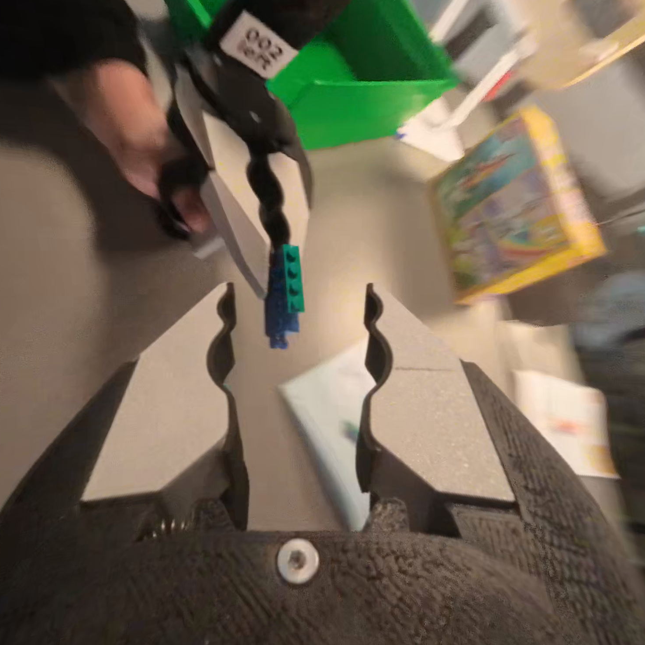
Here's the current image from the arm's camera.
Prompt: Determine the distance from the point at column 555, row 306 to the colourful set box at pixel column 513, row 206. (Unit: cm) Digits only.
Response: 22.9

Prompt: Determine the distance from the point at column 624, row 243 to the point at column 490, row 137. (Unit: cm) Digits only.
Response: 493.7

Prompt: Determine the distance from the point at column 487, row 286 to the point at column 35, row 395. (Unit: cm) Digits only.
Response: 43.9

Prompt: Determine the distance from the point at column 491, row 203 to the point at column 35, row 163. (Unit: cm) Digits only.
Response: 45.4

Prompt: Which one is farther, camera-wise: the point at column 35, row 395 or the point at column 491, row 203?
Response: point at column 491, row 203

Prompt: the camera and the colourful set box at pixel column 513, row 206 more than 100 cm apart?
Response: No

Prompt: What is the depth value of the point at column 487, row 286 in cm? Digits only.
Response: 43.1

